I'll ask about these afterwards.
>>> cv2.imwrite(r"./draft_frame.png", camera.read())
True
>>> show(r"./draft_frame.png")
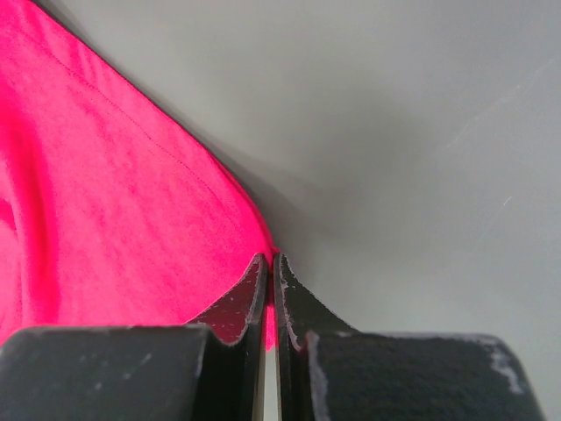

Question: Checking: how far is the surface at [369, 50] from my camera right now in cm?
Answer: 14.2

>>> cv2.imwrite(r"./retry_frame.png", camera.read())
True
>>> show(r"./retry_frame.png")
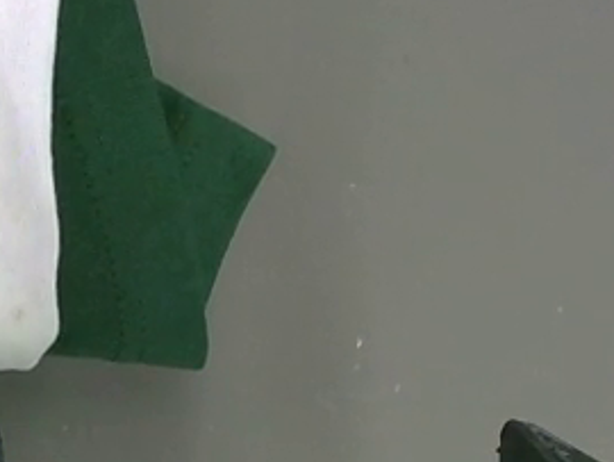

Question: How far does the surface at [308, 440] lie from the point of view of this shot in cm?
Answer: 24.0

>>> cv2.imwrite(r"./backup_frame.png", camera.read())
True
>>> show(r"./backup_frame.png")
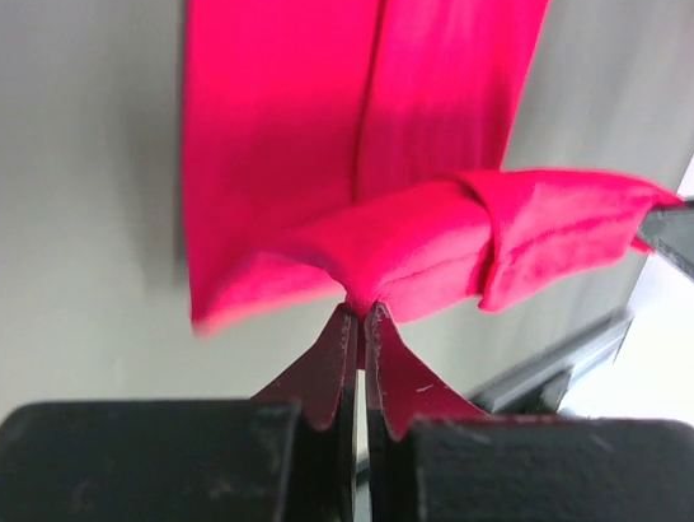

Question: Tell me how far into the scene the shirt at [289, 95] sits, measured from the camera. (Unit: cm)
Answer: 19.4

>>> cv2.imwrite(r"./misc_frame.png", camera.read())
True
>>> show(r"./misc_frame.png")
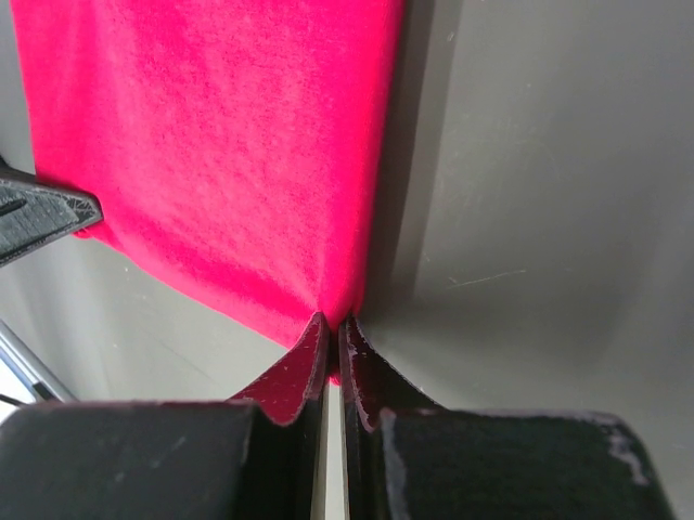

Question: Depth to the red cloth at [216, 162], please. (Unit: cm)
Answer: 15.1

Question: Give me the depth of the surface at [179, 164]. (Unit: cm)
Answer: 16.5

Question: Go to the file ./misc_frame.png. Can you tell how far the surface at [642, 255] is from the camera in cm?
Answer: 9.0

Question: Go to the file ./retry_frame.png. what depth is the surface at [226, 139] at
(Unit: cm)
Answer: 21.6

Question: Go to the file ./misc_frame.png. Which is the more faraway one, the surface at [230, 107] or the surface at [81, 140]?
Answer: surface at [81, 140]

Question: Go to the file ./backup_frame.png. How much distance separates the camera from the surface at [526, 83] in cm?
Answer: 30.4

